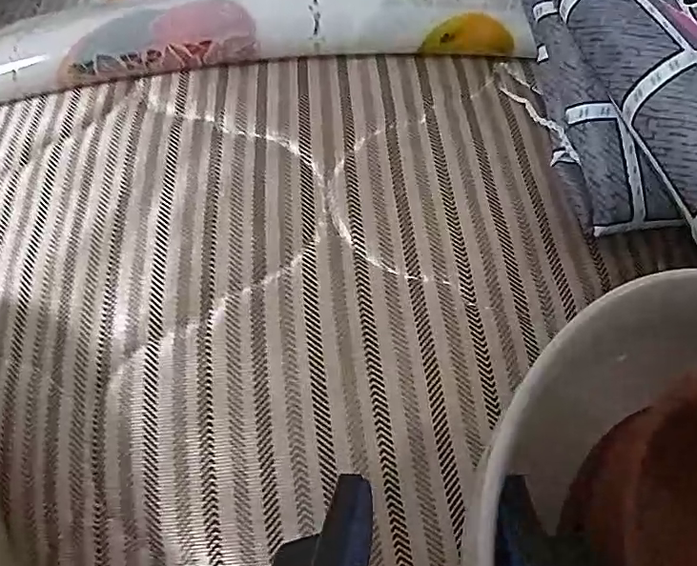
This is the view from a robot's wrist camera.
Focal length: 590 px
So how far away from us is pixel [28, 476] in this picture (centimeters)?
14.3 centimeters.
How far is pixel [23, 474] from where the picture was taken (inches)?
5.6 inches.
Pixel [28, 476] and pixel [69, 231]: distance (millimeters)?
82 millimeters.
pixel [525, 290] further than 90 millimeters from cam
Yes.
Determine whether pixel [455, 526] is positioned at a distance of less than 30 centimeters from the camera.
Yes.
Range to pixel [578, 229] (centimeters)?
19.2 centimeters.
